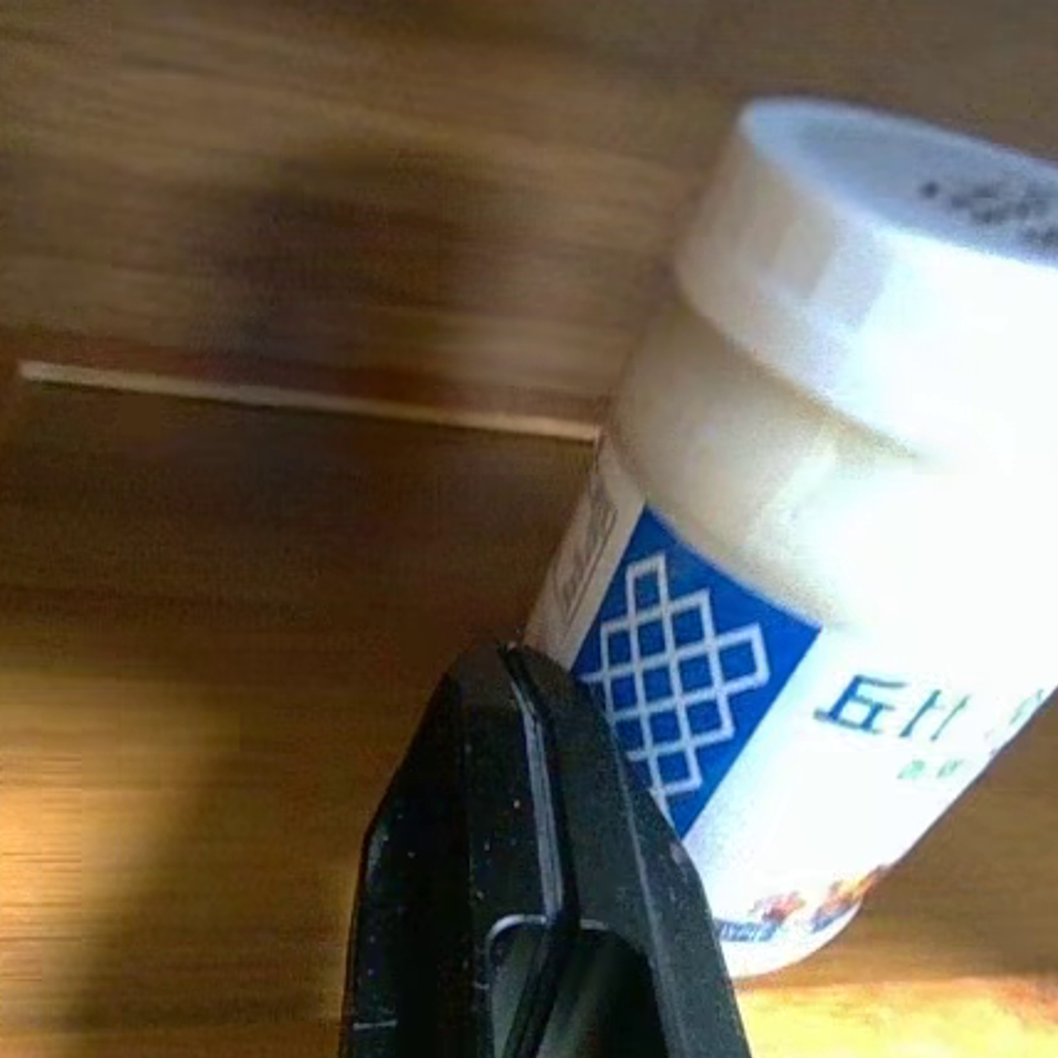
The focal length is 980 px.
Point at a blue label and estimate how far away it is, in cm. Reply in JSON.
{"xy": [688, 656], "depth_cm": 9.6}
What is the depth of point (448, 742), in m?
0.084
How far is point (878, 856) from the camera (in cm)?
11.6
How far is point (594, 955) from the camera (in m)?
0.069
